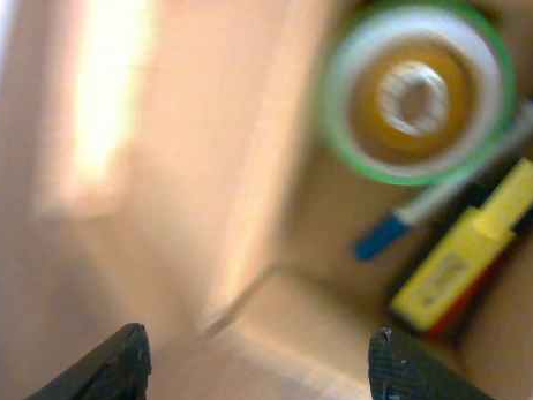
What does the arm have to do, in the gripper's frame, to bring its fingertips to the green-rimmed tape roll at (395, 22) (centimetres)? Answer in a sentence.

The three-part move needed to put the fingertips on the green-rimmed tape roll at (395, 22) is 6.8 cm to the right, 7.4 cm up and 14.5 cm forward.

How far to the side of the end effector does the smooth green tape roll at (333, 96) lie (centimetres)? Answer in a sentence.

The arm's lateral step to align the jaws with the smooth green tape roll at (333, 96) is 3.8 cm to the right.

How much reach is still needed along the approach axis to get level with the smooth green tape roll at (333, 96) (centimetres)? Answer in a sentence.

Moving straight along its axis, the tool tip reaches the level of the smooth green tape roll at (333, 96) after 13.5 cm.

The smooth green tape roll at (333, 96): how far above or below the gripper axis, as the wrist camera sees it (centimetres)? Answer in a sentence.

The gripper's vertical error to the smooth green tape roll at (333, 96), expressed in its own frame, is 3.8 cm up.

